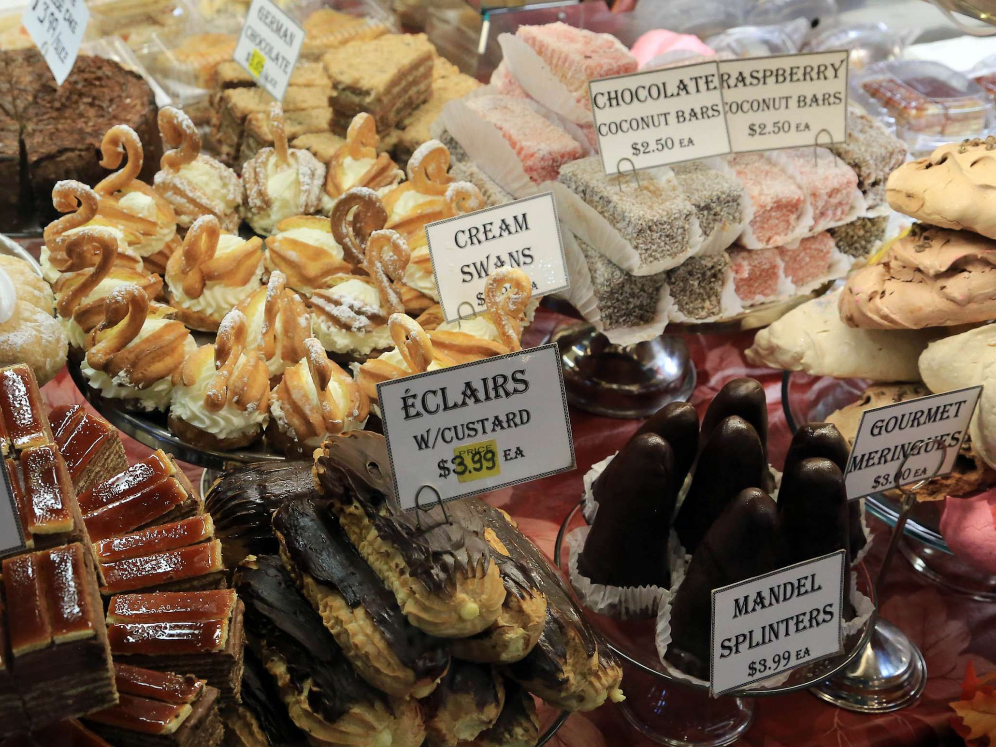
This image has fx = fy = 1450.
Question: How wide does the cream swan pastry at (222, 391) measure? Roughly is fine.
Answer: 0.06 metres.

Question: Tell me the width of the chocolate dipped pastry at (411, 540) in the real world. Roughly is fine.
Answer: 0.05 metres.

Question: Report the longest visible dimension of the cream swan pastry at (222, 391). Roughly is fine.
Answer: 0.09 metres.

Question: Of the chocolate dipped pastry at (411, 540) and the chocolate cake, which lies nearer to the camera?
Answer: The chocolate dipped pastry.

